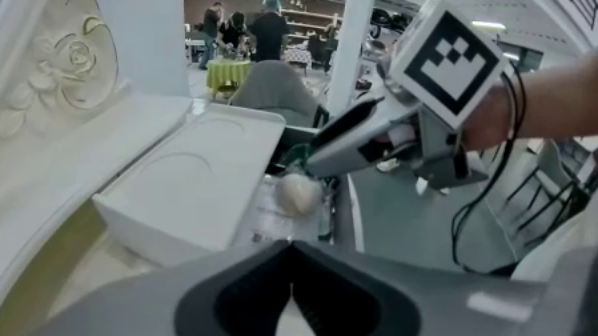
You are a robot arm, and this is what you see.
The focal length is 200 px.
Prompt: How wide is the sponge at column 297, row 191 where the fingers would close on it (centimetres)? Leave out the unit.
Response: 5.9

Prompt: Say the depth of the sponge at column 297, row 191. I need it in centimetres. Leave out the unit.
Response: 25.1

